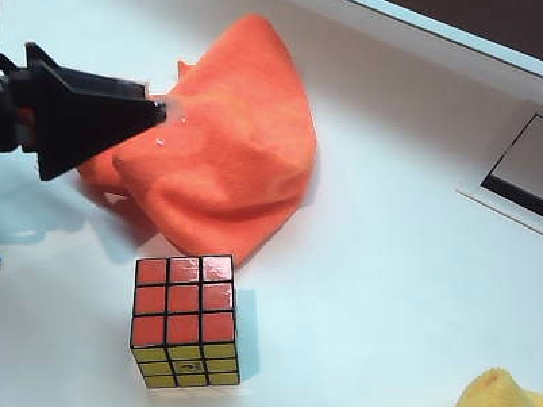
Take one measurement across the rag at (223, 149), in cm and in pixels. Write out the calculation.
True span ≈ 13.3 cm
Opposite edges: (165, 94), (292, 215)
Span in pixels = √((292 − 165)² + (215 − 94)²) = 175 px
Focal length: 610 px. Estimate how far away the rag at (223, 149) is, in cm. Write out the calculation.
Depth = focal length × true span / span in pixels = 610 × 13.3 / 175 = 46.4 cm
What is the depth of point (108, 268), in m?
0.429
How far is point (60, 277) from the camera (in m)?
0.427
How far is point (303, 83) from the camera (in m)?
0.530
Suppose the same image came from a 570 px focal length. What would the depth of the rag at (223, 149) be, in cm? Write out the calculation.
Depth = focal length × true span / span in pixels = 570 × 13.3 / 175 = 43.3 cm
